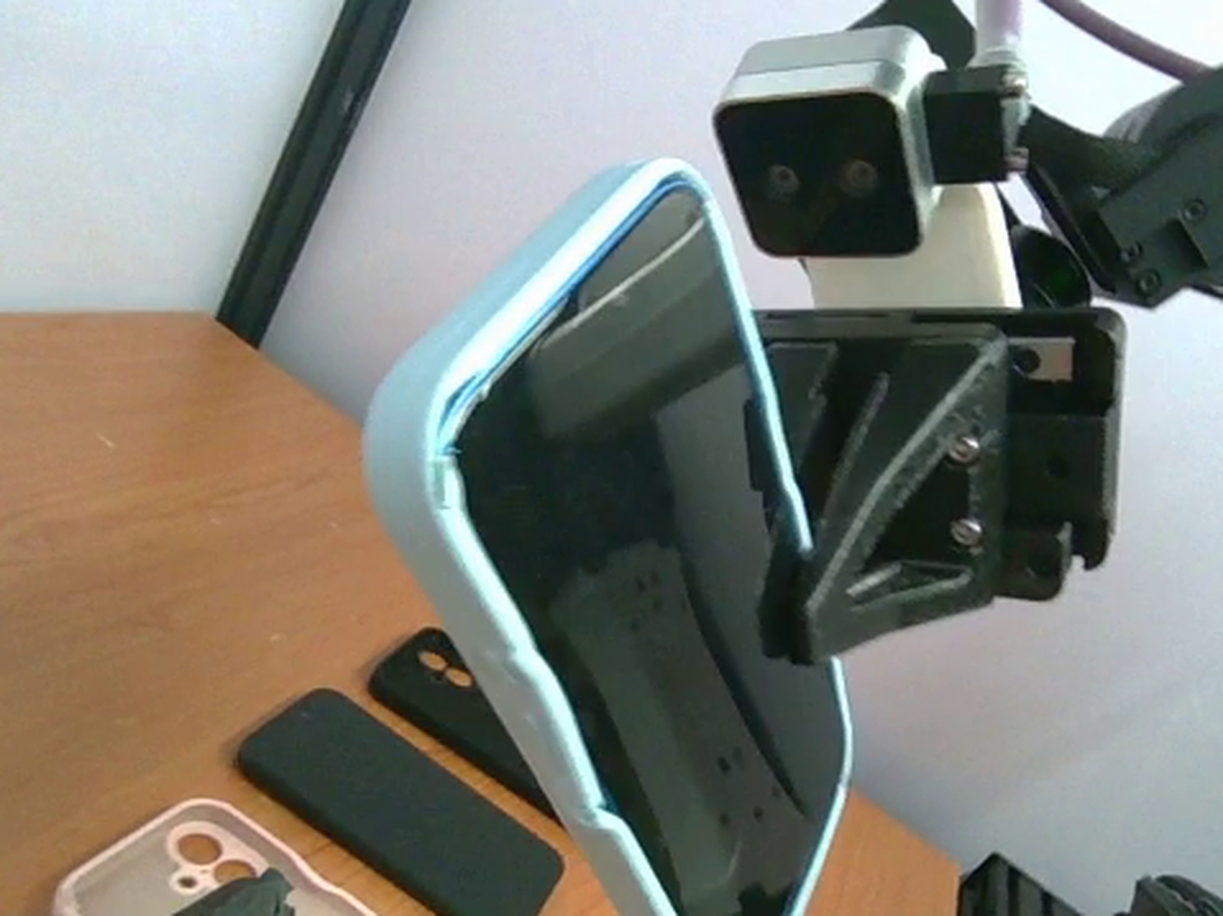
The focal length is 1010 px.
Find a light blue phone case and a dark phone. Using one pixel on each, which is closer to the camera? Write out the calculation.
Light blue phone case: at (431, 392), depth ≈ 10.8 cm
Dark phone: at (356, 779), depth ≈ 44.5 cm
Compare the depths: 10.8 < 44.5
Closer: light blue phone case
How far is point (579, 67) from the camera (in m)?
0.70
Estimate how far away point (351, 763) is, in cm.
45.2
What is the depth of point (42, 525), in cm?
47.5
